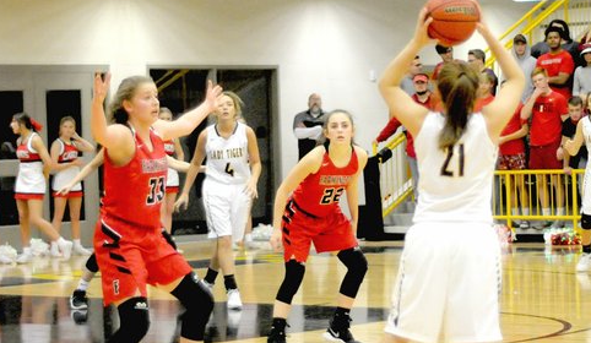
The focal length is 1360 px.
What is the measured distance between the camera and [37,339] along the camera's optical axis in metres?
10.8

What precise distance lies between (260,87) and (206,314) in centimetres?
1503

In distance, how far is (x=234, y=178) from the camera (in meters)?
13.2

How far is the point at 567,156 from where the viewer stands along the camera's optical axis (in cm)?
1823

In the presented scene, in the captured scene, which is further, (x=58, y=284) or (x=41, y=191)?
(x=41, y=191)

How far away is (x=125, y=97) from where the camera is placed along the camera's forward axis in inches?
290

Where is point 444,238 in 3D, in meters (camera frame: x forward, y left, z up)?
(6.25, -0.68, -0.31)

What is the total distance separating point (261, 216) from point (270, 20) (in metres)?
3.22

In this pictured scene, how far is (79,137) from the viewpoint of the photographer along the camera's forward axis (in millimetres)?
19362

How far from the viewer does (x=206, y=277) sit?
43.4 ft

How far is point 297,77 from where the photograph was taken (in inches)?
890

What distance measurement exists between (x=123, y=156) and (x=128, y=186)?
0.59 feet

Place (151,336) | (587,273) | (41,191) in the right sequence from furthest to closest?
1. (41,191)
2. (587,273)
3. (151,336)

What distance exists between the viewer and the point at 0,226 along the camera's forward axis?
19.3 metres

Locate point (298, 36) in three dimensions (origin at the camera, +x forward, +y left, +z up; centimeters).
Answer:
(2265, -5, 225)

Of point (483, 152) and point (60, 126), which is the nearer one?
point (483, 152)

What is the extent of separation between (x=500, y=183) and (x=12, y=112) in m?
7.11

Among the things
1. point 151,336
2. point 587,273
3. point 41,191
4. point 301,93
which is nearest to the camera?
point 151,336

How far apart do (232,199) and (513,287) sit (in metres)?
2.97

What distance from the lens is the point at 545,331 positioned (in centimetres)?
1049

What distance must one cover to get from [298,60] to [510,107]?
53.7 feet

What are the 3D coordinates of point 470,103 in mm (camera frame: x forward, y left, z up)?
(6306, -807, 314)

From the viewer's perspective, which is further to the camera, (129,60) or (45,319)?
(129,60)
